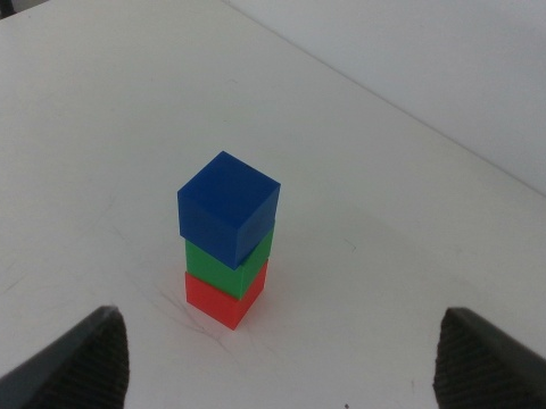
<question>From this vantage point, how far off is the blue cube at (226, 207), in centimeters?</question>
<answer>33.8</answer>
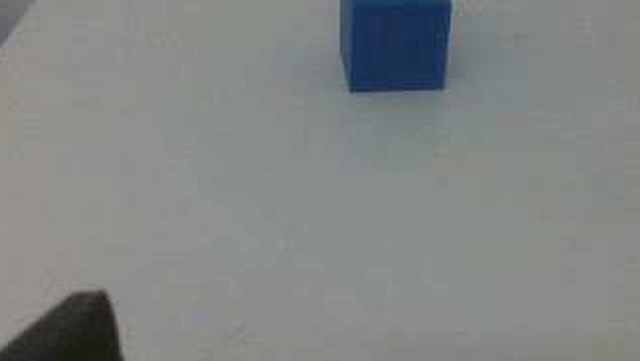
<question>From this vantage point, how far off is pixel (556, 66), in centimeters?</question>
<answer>49.7</answer>
